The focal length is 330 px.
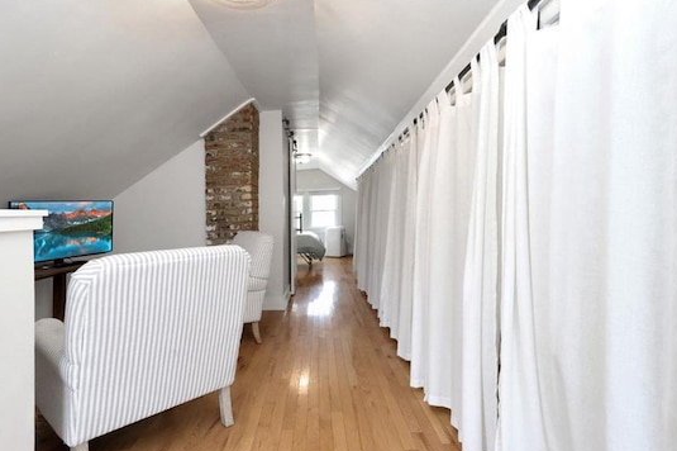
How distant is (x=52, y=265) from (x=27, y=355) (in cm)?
223

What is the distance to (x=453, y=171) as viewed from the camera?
175 centimetres

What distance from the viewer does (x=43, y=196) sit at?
265cm

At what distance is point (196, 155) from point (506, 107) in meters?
3.20

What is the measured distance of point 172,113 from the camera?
2.78 metres

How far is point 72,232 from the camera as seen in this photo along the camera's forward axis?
272 cm

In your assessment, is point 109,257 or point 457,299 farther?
point 457,299

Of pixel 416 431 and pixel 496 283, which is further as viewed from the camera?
pixel 416 431

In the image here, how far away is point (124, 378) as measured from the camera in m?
1.28

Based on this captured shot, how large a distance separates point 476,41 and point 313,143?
452cm

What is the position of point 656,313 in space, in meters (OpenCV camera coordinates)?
(0.71, 0.20, 0.74)

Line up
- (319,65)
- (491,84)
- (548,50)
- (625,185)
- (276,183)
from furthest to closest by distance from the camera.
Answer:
(276,183) > (319,65) > (491,84) > (548,50) > (625,185)

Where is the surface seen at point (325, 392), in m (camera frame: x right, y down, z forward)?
(-0.08, 1.01, 2.03)

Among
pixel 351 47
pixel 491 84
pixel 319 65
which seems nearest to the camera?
pixel 491 84

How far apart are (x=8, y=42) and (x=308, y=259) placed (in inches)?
229

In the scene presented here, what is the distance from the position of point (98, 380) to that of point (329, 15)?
6.61ft

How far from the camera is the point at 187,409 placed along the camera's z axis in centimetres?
184

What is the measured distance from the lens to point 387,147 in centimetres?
373

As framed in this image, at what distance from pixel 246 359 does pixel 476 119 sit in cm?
223

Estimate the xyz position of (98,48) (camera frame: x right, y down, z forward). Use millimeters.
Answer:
(-1264, -930, 1738)

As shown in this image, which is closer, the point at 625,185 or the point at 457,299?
the point at 625,185

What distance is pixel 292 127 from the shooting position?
15.2 feet

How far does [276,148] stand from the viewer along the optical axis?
3808 millimetres
